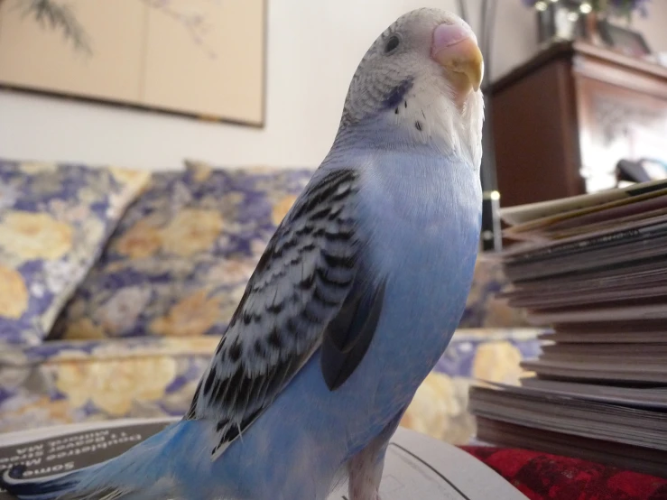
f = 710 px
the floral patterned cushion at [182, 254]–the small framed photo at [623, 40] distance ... 125 cm
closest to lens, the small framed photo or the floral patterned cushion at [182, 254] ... The floral patterned cushion
